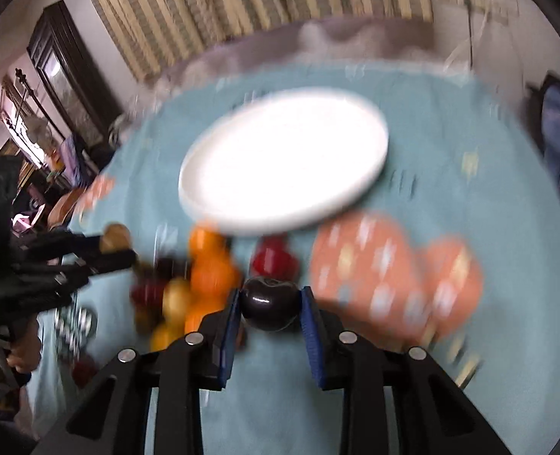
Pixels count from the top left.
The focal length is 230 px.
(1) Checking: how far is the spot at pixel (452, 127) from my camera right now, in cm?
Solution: 23.1 cm
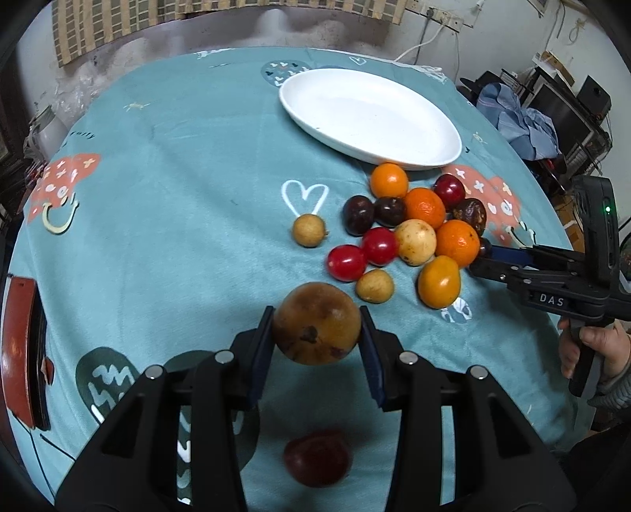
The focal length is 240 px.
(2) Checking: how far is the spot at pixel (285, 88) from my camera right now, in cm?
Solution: 26.3 cm
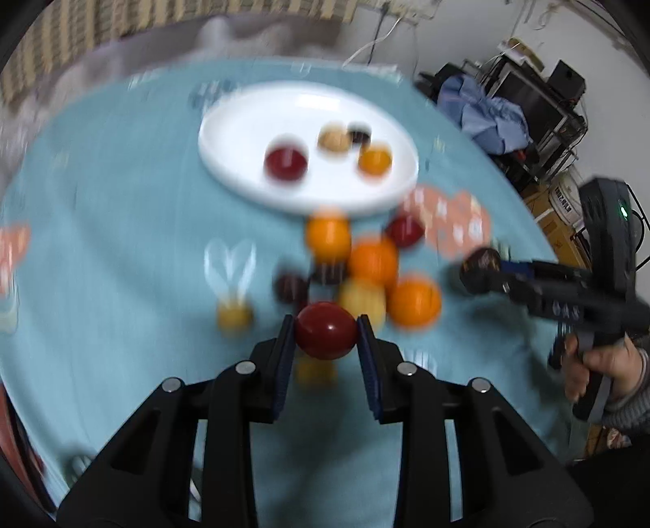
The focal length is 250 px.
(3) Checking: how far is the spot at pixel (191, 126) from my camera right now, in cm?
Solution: 25.9 cm
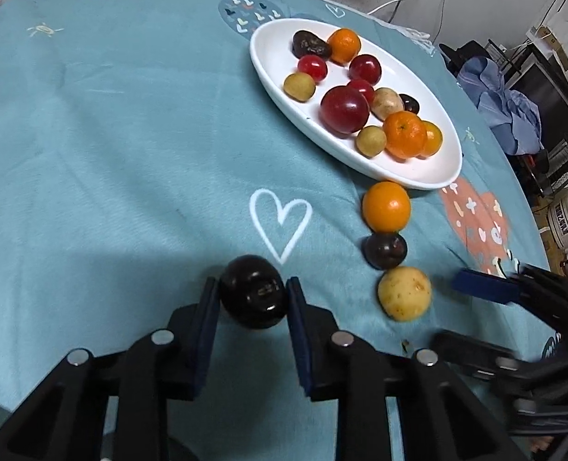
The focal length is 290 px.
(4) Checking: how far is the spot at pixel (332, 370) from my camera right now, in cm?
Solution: 7.4 cm
